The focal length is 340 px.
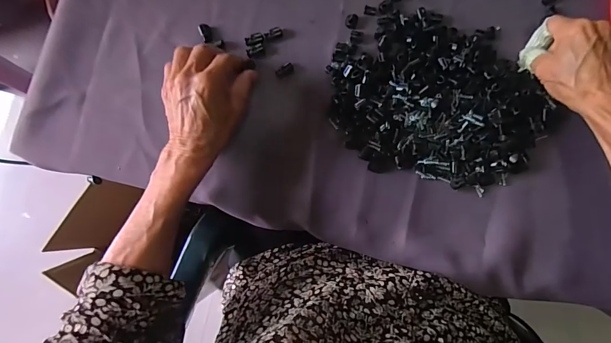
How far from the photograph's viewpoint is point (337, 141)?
1.236 ft

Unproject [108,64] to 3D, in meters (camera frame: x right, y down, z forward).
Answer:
(-0.223, -0.123, 0.410)

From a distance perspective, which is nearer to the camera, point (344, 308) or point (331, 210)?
point (344, 308)

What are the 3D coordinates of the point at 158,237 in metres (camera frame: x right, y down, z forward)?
(-0.129, 0.059, 0.319)

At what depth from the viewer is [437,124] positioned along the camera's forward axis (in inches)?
14.55

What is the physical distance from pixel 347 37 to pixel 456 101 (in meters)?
0.142

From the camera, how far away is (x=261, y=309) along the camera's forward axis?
13.86 inches

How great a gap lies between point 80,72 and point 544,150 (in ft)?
1.724

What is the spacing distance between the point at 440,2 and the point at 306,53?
0.543 ft

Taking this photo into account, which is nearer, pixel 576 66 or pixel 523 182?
pixel 576 66

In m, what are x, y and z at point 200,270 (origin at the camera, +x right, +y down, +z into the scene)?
(-0.116, 0.111, 0.397)

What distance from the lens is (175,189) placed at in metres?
0.325

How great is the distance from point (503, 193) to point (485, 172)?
1.26 inches

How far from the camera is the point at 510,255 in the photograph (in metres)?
0.350

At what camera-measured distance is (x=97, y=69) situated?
1.347ft

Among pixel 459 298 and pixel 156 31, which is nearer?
pixel 459 298

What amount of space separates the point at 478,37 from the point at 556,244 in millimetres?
243

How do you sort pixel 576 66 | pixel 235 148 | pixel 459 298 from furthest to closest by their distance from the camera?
pixel 235 148, pixel 459 298, pixel 576 66

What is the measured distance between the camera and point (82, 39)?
408mm

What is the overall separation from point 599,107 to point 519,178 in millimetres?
102

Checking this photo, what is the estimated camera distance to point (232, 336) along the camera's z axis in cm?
35.9

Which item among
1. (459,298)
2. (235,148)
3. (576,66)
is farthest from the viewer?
(235,148)

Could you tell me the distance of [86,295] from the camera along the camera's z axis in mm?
294
